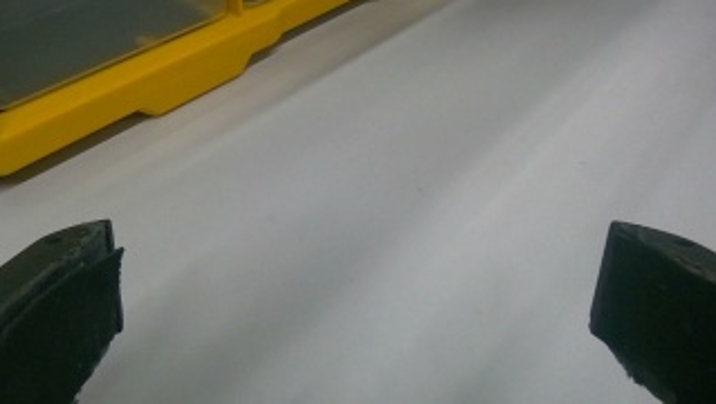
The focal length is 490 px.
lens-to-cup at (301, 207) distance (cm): Not in frame.
lens-to-white table at (420, 274) distance (cm): 17
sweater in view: No.
